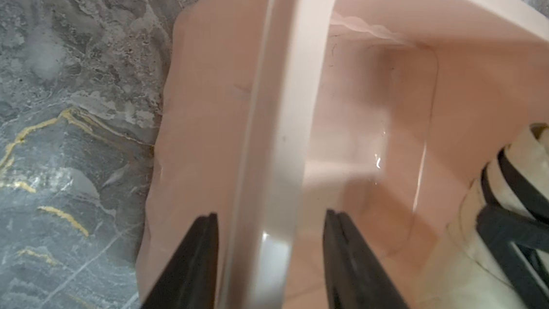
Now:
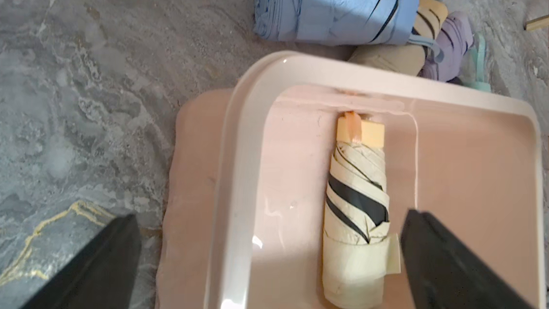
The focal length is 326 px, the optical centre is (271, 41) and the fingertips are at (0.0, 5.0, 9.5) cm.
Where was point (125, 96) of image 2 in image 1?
out of view
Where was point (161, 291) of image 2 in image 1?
[150, 218]
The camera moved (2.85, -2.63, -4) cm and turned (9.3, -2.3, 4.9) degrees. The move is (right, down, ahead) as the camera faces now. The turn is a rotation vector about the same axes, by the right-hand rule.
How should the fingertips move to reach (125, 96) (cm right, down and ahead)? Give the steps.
Match in image 1: out of view, so can't triangulate
Estimated depth ~ 23.0 cm
Right of the camera ~ -10.2 cm
Down from the camera ~ 3.6 cm
Offset = (right, down, depth) - fingertips = (-10.2, 3.6, 23.0) - (0.0, 5.0, 9.5) = (-10.2, -1.4, 13.5) cm
Would closing now pinch that exact spot? no
